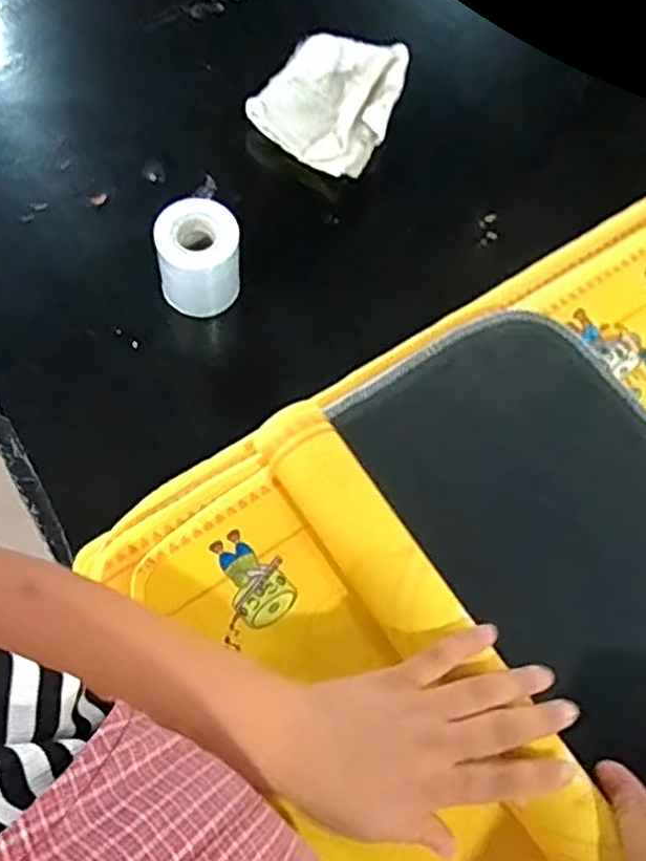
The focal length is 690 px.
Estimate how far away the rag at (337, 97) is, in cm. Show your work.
Opposite edges: (401, 43), (315, 171)
Physical size ≈ 14.2 cm
Size in the image = √((401 − 315)² + (171 − 43)²) = 154 px
Depth = focal length × physical size ÷ size in the image = 690 × 14.2 ÷ 154 = 63.6 cm
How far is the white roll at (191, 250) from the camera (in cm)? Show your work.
Opposite edges: (196, 197), (196, 319)
Physical size ≈ 10.0 cm
Size in the image = 319 − 197 = 122 px
Depth = focal length × physical size ÷ size in the image = 690 × 10.0 ÷ 122 = 56.6 cm
